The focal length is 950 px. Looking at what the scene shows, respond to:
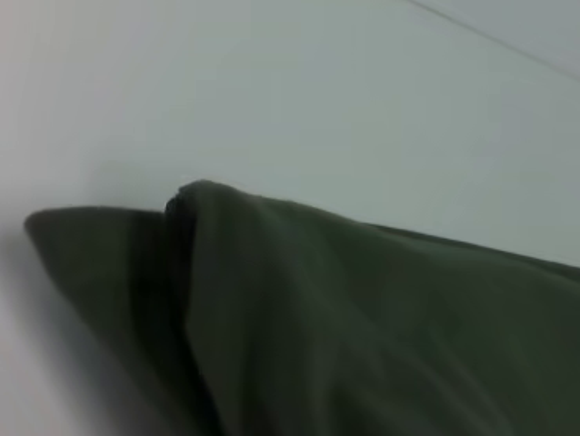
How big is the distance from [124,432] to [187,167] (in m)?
0.084

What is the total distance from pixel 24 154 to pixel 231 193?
0.183ft

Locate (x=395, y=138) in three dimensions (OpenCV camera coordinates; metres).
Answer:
(0.038, -0.028, 0.340)

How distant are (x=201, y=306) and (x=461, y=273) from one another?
11.0 cm

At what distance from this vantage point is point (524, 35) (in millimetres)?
442

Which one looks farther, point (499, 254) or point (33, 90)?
point (499, 254)

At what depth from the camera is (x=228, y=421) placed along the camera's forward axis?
9.17 inches

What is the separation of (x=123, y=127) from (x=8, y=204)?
0.046 meters

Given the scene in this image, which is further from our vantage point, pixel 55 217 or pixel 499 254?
pixel 499 254

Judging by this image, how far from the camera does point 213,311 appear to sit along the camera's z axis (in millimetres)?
244

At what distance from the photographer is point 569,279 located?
1.186 feet

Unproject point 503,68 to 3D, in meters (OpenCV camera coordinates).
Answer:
(0.093, -0.065, 0.414)

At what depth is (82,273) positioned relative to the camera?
233 millimetres

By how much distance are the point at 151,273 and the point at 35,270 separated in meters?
0.030

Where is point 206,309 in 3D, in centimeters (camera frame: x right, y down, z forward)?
(-2.1, 2.3, 24.4)

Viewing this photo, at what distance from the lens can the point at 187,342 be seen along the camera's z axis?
239 mm

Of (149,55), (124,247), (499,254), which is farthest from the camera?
(499,254)

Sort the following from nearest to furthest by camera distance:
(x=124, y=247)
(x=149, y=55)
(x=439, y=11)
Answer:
(x=124, y=247)
(x=149, y=55)
(x=439, y=11)

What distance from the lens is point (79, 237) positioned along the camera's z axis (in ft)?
0.779

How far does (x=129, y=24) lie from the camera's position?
29.1cm

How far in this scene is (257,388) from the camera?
0.786 feet

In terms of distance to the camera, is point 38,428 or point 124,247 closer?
point 38,428

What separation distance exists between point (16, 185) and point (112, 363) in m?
0.051
